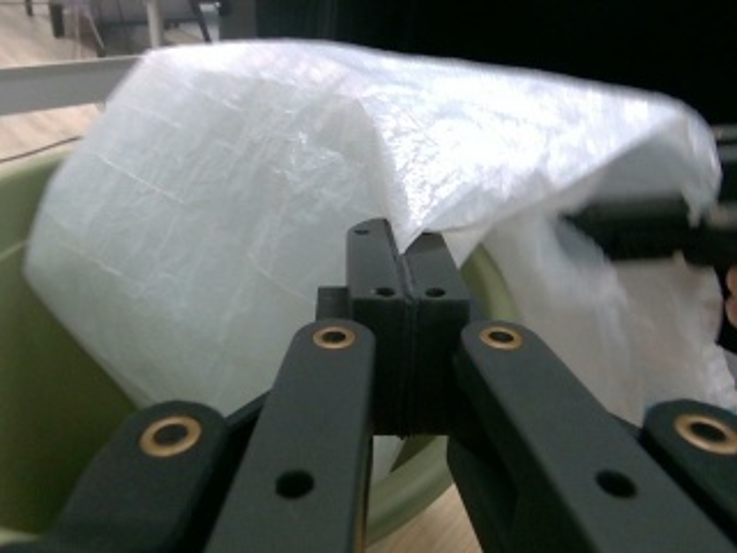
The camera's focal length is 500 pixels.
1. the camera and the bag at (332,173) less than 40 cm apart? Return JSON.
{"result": true}
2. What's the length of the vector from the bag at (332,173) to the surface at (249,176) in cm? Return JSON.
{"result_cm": 3.3}
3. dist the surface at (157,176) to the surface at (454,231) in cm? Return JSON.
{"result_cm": 12.2}
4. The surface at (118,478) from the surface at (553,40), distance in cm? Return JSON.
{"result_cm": 128.3}
